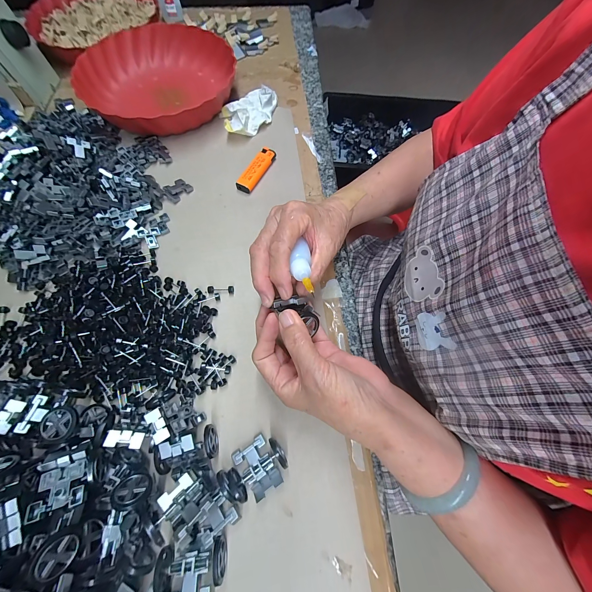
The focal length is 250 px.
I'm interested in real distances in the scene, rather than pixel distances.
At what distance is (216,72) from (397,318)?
0.521m

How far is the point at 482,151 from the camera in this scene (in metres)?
0.205

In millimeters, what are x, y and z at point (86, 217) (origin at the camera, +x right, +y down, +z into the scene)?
(-270, -101, 328)

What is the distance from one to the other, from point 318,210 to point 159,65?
47.8 centimetres

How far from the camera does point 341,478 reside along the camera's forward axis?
236 millimetres

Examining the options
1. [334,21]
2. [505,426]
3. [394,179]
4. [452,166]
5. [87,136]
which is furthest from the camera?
[334,21]

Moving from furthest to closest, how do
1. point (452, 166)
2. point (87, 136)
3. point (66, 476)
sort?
1. point (87, 136)
2. point (452, 166)
3. point (66, 476)

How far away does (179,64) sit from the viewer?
1.511ft

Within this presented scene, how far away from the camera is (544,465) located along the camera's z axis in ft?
0.482

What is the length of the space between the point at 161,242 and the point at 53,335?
15.1cm

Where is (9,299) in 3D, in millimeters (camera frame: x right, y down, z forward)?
(-338, 4, 301)

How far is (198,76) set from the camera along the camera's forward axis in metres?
0.465

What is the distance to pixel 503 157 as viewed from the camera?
195 millimetres

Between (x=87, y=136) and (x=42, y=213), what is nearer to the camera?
(x=42, y=213)

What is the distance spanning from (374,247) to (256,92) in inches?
12.82

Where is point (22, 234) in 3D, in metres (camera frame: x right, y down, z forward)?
(-0.337, -0.076, 0.314)

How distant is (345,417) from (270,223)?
0.173 meters

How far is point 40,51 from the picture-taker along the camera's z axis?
441mm

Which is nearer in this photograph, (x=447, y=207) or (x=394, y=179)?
(x=447, y=207)

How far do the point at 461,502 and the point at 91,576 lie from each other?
267 mm

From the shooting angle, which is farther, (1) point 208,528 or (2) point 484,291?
(1) point 208,528

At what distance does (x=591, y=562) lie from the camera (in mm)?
157

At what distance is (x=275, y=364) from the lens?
0.747ft
